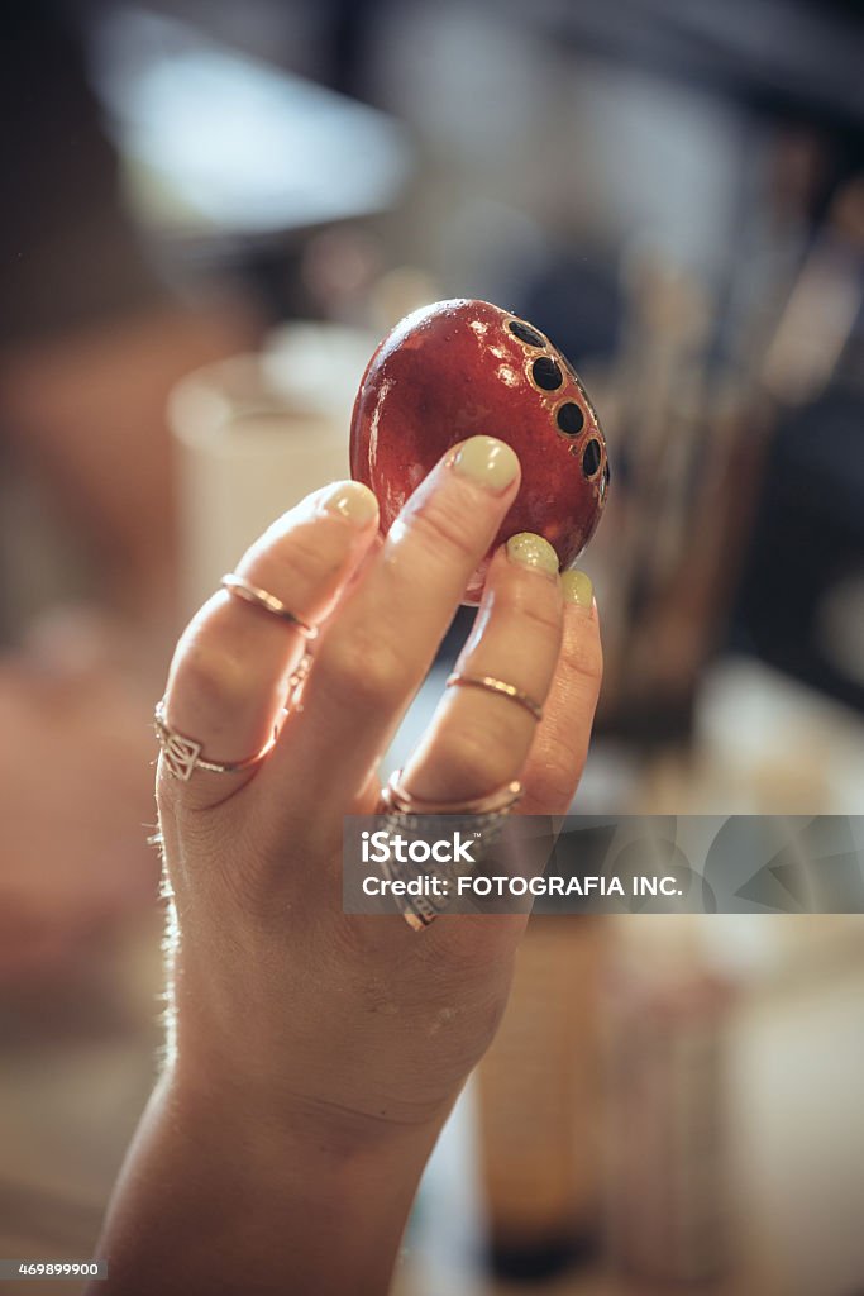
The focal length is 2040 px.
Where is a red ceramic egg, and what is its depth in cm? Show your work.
Position in the image: (476, 399)
Endpoints: (377, 349), (605, 498)
Apparent size = √((605 - 377)² + (498 - 349)²) = 272 px
Real size ≈ 4.9 cm
Depth = focal length × real size / apparent size = 2040 × 4.9 / 272 = 36.8 cm
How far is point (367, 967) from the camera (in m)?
0.365
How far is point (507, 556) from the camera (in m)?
0.356
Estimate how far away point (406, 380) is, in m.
0.368
